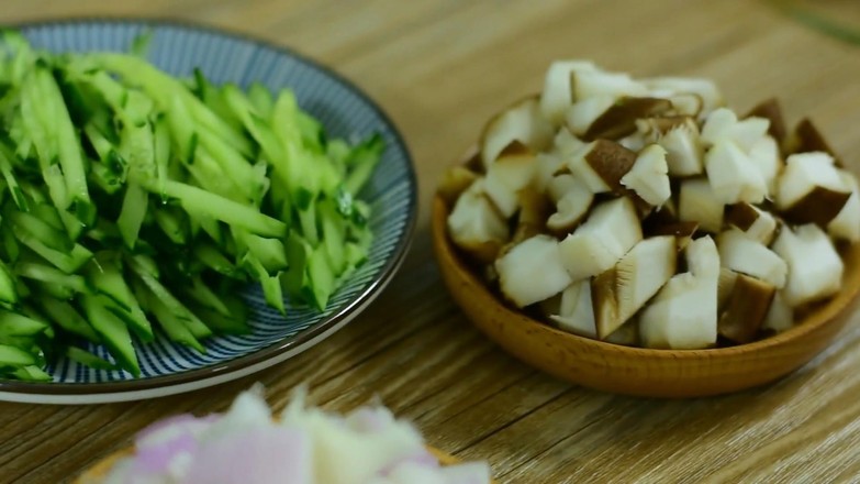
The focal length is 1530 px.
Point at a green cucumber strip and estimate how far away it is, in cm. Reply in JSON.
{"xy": [168, 90], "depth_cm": 35.0}
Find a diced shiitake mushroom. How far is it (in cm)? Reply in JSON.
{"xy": [685, 304], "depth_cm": 30.8}
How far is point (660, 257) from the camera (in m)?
0.31
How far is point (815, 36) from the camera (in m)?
0.47
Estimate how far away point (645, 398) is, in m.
0.33
